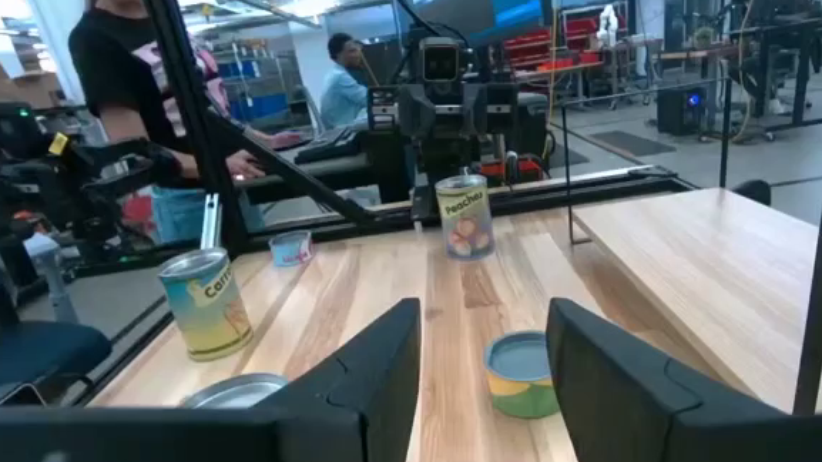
What does the can near (197, 274) measure lengthwise?
113 millimetres
Quick one: depth of the light wooden board near (713, 253)?
425 millimetres
